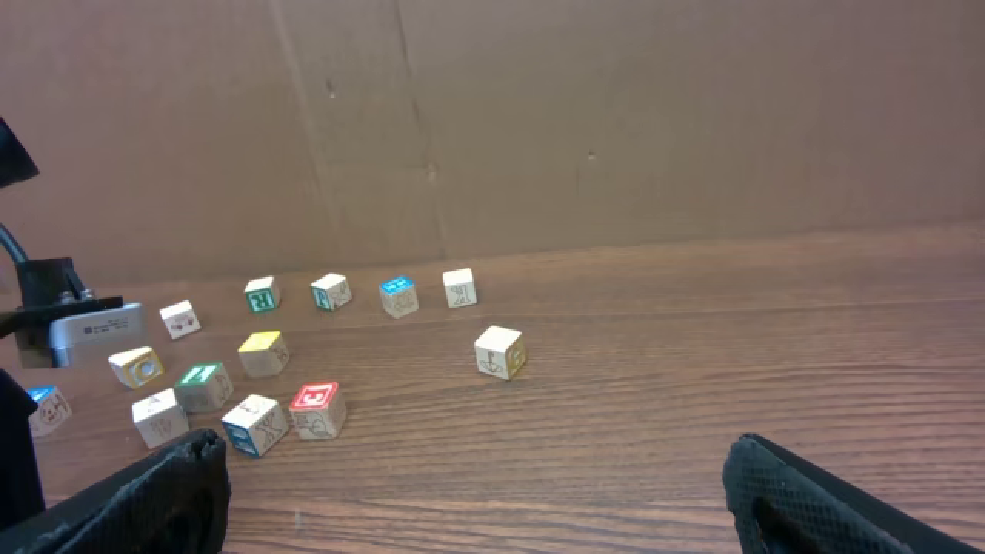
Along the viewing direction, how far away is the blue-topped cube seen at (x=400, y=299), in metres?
The z-distance from the camera to the blue-topped cube seen at (x=400, y=299) is 0.526 m.

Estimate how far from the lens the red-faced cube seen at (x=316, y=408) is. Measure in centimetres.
Along the camera's viewing axis, the red-faced cube seen at (x=316, y=408) is 36.4 cm out.

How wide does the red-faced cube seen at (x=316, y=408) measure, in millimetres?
A gripper closing on the red-faced cube seen at (x=316, y=408) needs an opening of about 40 mm.

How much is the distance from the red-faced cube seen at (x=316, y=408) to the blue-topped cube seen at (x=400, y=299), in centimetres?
A straight line from the red-faced cube seen at (x=316, y=408) to the blue-topped cube seen at (x=400, y=299) would be 18.0 cm long.

